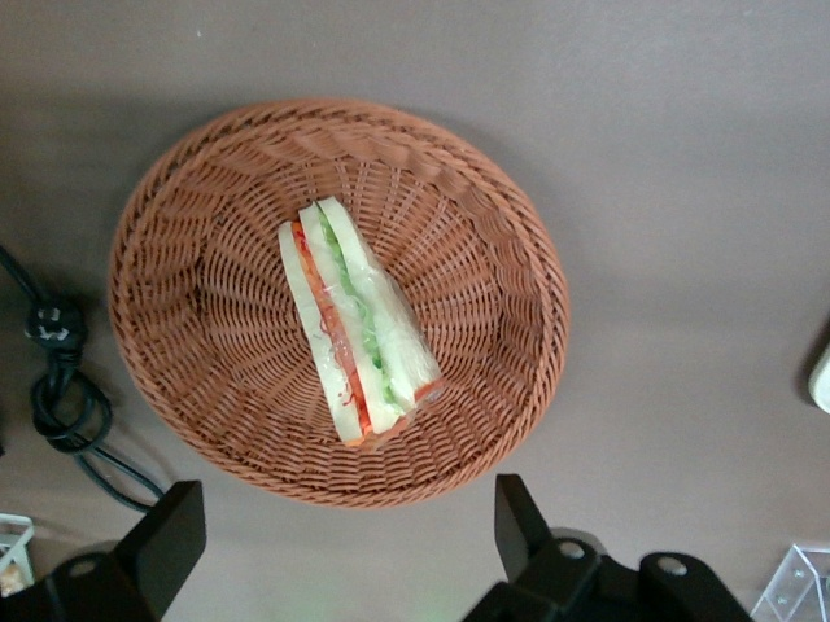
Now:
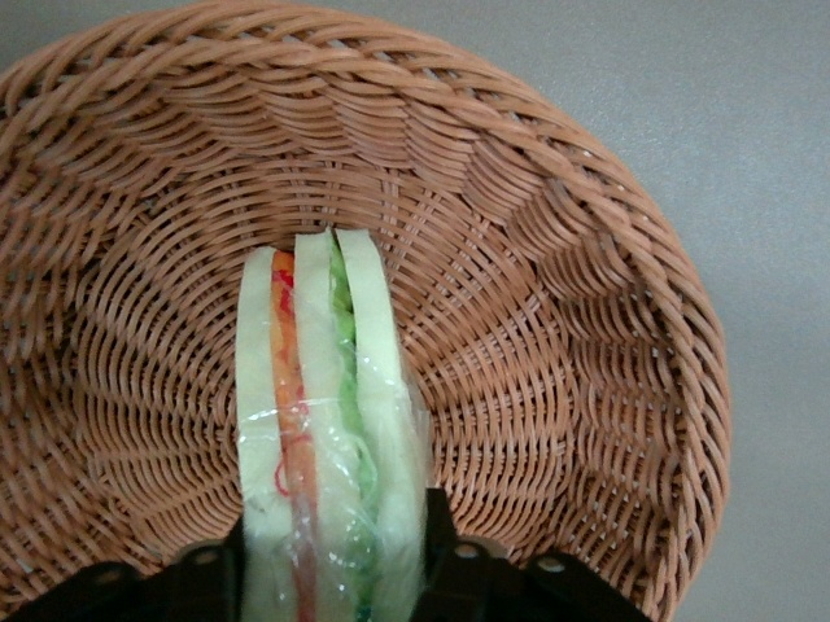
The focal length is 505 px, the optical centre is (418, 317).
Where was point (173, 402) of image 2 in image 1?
[265, 323]
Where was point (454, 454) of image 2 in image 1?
[426, 307]
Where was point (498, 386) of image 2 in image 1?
[437, 260]
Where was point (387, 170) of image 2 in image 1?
[335, 159]
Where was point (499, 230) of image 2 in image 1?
[408, 172]
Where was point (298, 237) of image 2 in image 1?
[300, 212]
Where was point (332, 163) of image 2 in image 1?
[305, 165]
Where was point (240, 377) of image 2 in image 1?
[293, 289]
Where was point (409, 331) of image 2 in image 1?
[376, 244]
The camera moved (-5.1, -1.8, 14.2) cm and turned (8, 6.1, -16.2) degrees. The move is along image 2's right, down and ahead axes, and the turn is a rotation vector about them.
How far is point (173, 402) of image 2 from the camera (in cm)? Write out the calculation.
In image 1: (265, 323)
Lens distortion: small
With the camera's turn undone = (265, 323) rotated by (-8, -6.1, 16.2) degrees = (198, 342)
Disparity in y = 342 - 402 = -60 px
Pixels from centre = 342 - 317 = 25 px
Depth = (focal length × move down - pixels from centre × move ahead) / disparity = (505 × (-1.8) - 25 × 14.2) / (-60) = (-909 - 355) / (-60) = -1264 / (-60) = 21.1 cm
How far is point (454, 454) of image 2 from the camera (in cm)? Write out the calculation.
In image 1: (426, 307)
Lens distortion: small
With the camera's turn undone = (426, 307) rotated by (-8, -6.1, 16.2) degrees = (365, 372)
Disparity in x = 365 - 454 = -89 px
Pixels from centre = 365 - 418 = -53 px
Depth = (focal length × move right - pixels from centre × move ahead) / disparity = (505 × (-5.1) - (-53) × 14.2) / (-89) = (-2575.5 - (-752.6)) / (-89) = -1822.9 / (-89) = 20.5 cm
